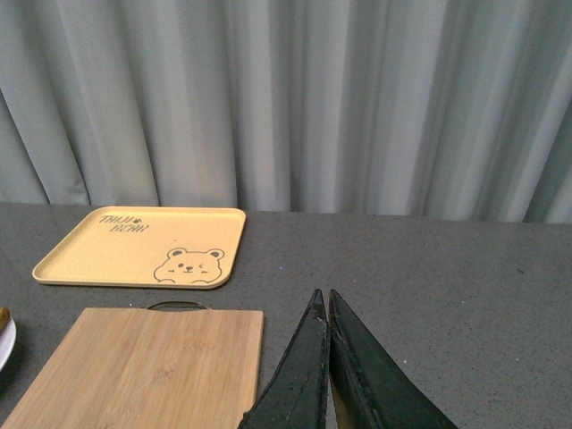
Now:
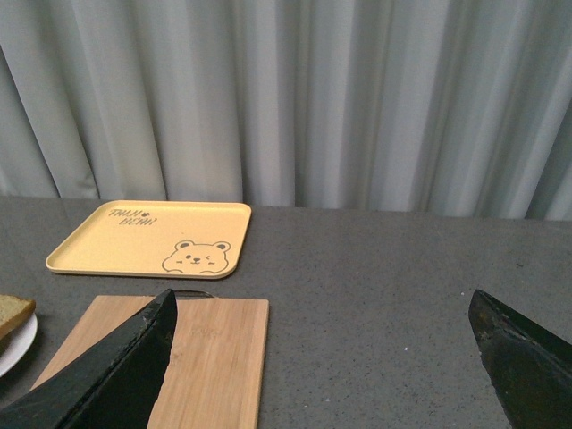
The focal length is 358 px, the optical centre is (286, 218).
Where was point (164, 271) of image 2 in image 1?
[155, 281]
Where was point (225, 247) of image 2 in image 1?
[219, 254]
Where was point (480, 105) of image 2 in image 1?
[479, 106]
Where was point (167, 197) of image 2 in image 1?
[159, 203]
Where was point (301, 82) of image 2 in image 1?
[296, 84]
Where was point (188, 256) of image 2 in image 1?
[180, 265]
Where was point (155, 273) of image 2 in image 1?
[146, 283]
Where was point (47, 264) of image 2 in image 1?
[34, 275]
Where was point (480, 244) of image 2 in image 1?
[480, 249]
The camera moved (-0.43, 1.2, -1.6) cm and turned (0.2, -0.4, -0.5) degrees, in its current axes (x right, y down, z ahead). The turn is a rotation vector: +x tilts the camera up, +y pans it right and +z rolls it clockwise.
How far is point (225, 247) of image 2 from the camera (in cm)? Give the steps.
Same point in image 1: (219, 254)
Lens distortion: small
Corrected for the turn = (219, 254) rotated by (-0.2, 0.4, 0.5) degrees = (221, 255)
Shift in y = 255 - 247 = 8 px, too small to triangulate
Depth by eye ~ 60.4 cm
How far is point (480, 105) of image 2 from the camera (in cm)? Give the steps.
Same point in image 1: (479, 106)
Lens distortion: small
Corrected for the turn = (479, 106) rotated by (-0.2, 0.4, 0.5) degrees = (483, 109)
Shift in y = 109 - 105 = 4 px, too small to triangulate
Depth by eye ~ 61.4 cm
